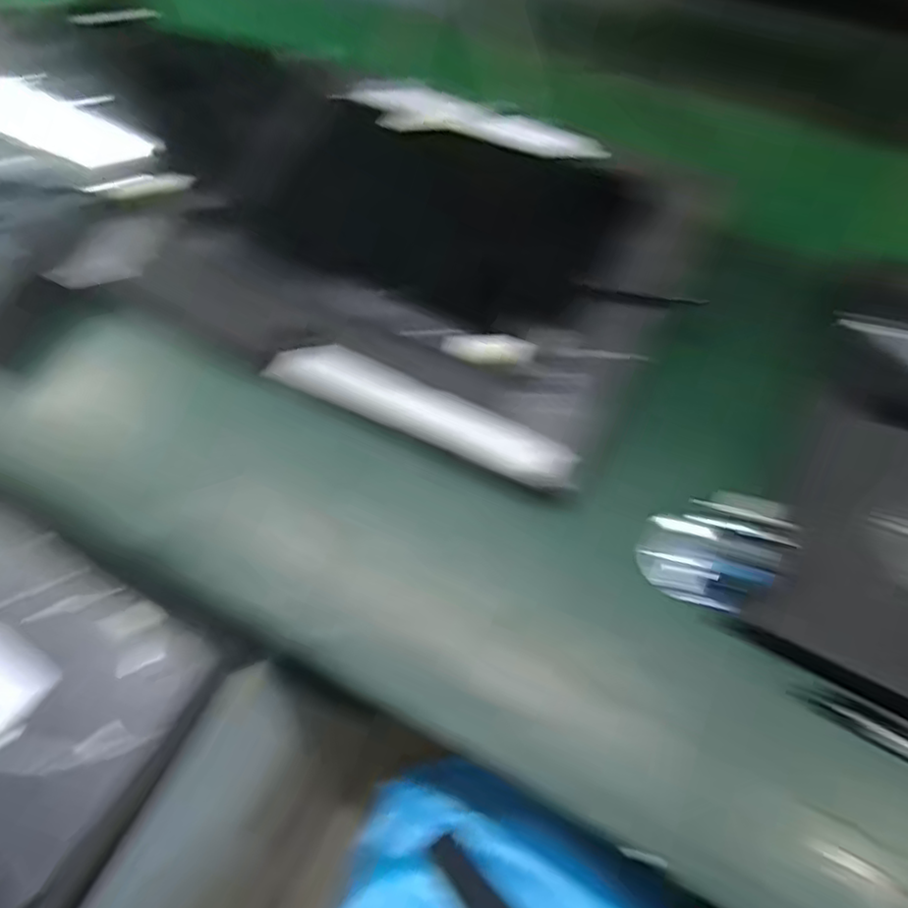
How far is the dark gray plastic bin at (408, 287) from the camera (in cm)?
44.7
